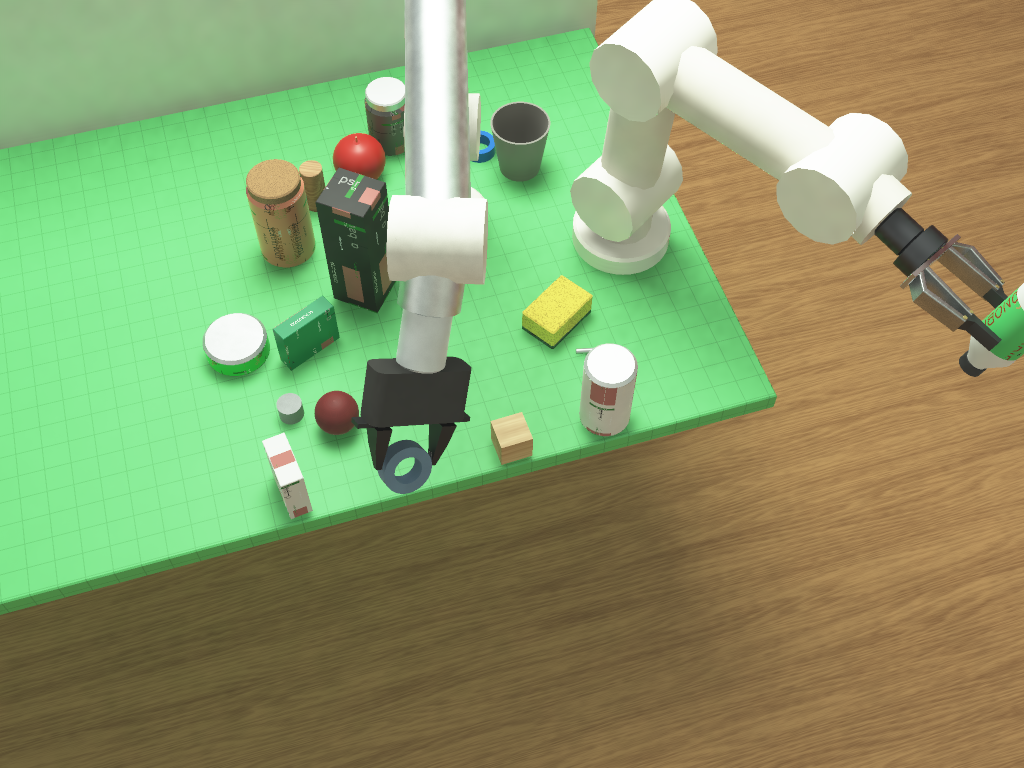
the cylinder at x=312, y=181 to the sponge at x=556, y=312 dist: 0.40 metres
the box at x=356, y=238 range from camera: 1.55 metres
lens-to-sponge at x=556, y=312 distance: 1.63 metres
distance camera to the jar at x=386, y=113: 1.77 metres
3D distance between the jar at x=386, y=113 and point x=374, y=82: 0.05 metres
